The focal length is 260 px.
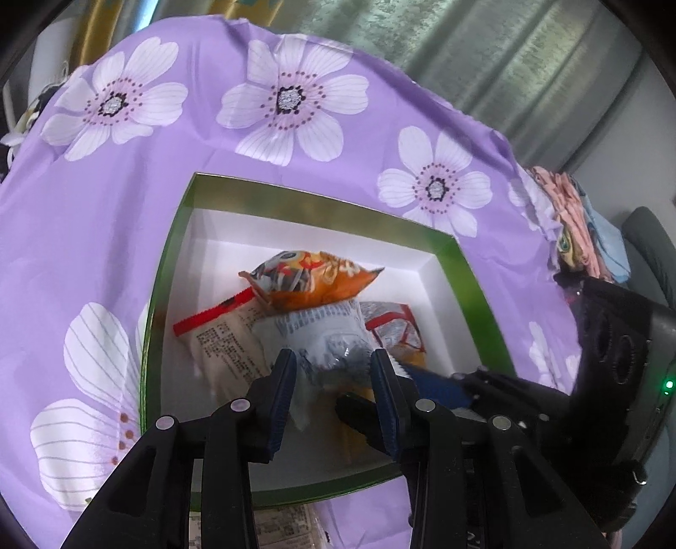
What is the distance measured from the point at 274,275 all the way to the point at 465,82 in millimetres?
994

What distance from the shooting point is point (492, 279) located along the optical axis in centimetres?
42.2

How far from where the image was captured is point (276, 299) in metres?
0.16

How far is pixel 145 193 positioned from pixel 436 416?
0.975 feet

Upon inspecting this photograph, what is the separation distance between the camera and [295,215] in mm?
214

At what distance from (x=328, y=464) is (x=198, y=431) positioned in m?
0.12

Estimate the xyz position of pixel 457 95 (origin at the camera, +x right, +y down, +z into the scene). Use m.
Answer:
(0.442, -0.698, 0.672)

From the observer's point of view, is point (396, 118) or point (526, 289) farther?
point (526, 289)

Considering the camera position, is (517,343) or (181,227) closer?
(181,227)

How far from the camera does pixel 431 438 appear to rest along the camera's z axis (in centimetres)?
6.3

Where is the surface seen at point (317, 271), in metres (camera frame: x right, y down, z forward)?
(-0.012, -0.011, 0.179)

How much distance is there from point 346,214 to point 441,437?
19.6 cm

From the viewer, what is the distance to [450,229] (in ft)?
1.46

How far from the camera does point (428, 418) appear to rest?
7.1 centimetres

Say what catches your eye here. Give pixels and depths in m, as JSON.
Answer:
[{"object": "crinkly white-and-grey plastic snack pouch", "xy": [325, 338], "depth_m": 0.145}]

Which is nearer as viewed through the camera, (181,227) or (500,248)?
(181,227)

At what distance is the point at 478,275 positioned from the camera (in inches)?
15.84

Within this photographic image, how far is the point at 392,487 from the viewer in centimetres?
15.9
